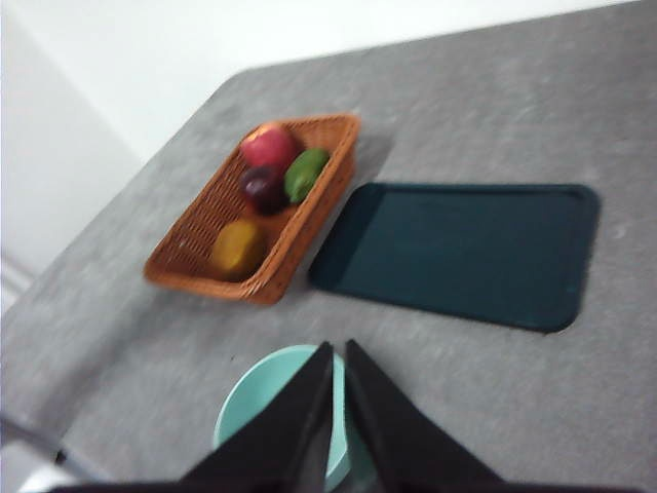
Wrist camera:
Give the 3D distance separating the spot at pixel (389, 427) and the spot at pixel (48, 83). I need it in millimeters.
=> 1504 mm.
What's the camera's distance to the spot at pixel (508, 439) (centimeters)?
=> 32.7 cm.
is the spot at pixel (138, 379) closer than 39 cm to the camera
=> Nope.
